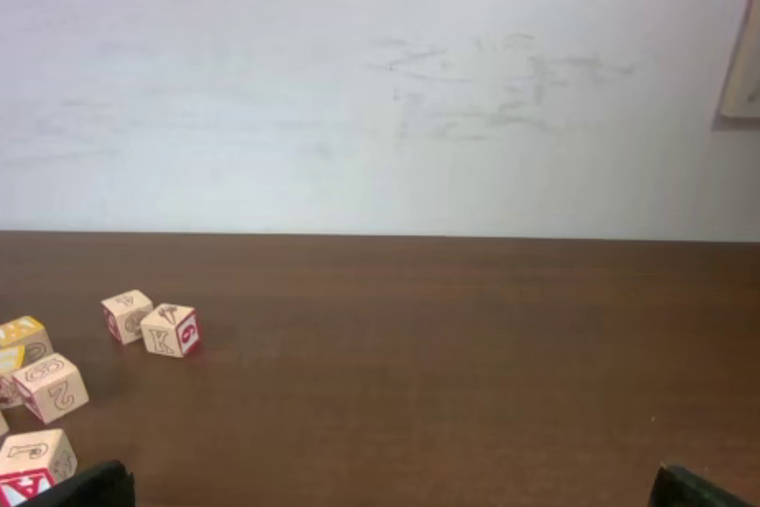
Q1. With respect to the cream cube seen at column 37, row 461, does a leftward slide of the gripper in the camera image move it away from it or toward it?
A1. toward it

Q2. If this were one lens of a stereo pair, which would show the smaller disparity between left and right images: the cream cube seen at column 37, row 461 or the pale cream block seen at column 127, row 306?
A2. the pale cream block

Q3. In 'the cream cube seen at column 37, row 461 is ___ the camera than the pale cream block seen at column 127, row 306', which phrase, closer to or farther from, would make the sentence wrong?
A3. farther from

